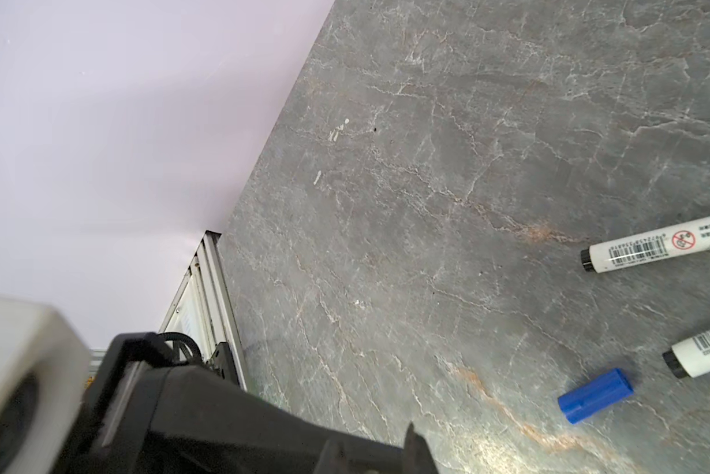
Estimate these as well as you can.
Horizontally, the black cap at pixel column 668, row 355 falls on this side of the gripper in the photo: right
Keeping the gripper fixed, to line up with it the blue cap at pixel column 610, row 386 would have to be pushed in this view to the left.
